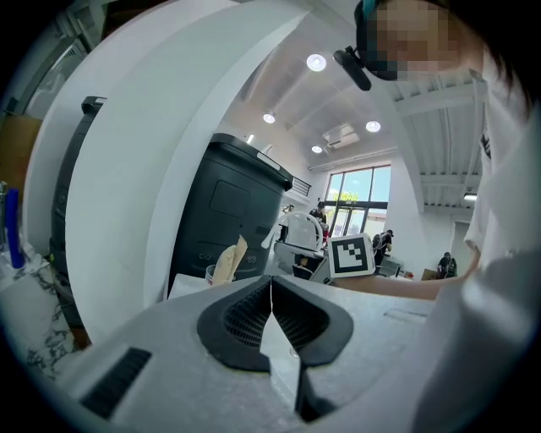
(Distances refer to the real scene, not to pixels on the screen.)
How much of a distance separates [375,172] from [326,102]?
3.55 m

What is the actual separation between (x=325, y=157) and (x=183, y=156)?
7.36m

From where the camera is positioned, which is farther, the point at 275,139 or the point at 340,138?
the point at 275,139

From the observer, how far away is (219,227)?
1.642ft

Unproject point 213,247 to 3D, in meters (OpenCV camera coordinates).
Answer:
(-0.240, 0.140, 0.495)

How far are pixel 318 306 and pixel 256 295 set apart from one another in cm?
4.5

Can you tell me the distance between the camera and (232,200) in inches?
20.38

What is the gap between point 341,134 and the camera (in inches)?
175.00

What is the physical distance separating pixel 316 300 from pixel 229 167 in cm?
53.2

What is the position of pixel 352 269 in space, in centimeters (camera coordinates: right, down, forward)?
(12.2, 8.3, 16.4)

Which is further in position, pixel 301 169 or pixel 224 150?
pixel 301 169

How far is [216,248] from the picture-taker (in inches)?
19.83

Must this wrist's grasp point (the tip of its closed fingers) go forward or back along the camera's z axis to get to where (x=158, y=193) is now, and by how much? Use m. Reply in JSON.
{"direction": "forward", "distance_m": 0.051}

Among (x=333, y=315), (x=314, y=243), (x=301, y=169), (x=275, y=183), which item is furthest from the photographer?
(x=301, y=169)

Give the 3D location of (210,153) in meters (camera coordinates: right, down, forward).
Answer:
(-0.238, -0.239, 0.451)

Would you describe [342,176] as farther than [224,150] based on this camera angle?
Yes

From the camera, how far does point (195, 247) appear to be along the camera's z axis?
452 mm

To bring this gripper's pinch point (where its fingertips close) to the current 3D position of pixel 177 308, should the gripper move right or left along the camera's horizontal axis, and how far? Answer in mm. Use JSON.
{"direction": "left", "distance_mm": 60}

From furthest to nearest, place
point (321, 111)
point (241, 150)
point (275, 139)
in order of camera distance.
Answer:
point (275, 139)
point (321, 111)
point (241, 150)

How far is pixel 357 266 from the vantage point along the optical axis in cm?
16.1

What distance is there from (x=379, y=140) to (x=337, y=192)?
312.0 centimetres

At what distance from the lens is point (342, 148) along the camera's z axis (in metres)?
5.34

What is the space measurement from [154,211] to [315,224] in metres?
0.48

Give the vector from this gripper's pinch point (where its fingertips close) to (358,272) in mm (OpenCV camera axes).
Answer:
(122, 34, 48)

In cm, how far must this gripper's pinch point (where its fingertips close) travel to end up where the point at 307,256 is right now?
12.9

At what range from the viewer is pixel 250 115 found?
15.836 feet

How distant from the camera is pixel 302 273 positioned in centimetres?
23.9
